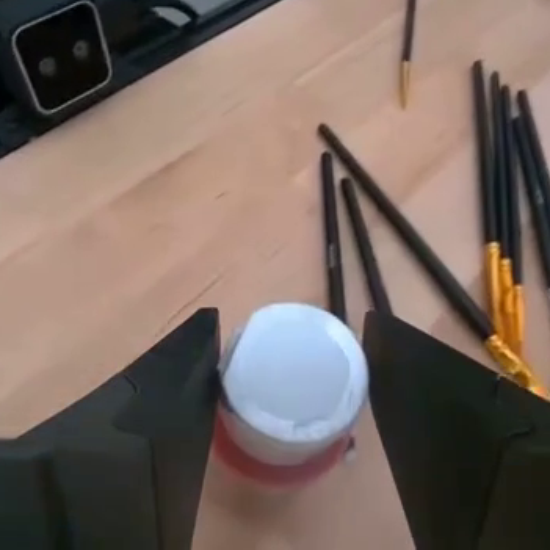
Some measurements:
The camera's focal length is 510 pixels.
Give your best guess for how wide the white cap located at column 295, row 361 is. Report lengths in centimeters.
2.6 centimeters.
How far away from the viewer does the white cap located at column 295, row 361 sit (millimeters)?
92 millimeters.
